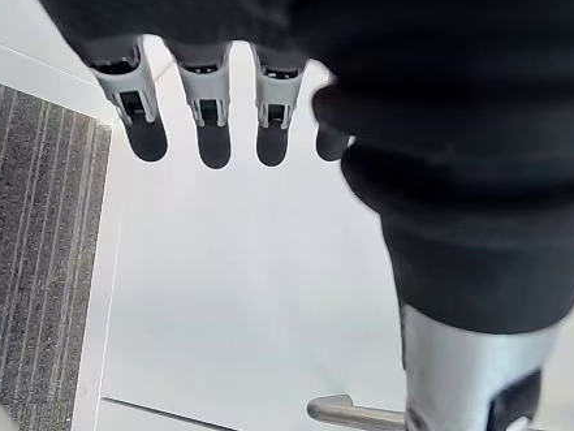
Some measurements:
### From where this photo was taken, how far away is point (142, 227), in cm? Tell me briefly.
Along the camera's viewing axis, point (142, 227) is 58.8 cm out.

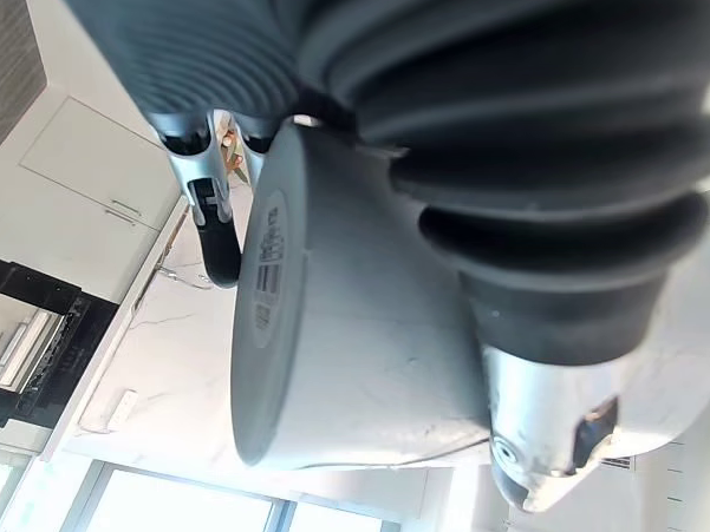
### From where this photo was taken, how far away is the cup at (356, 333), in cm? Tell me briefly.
Along the camera's viewing axis, the cup at (356, 333) is 7.5 cm out.

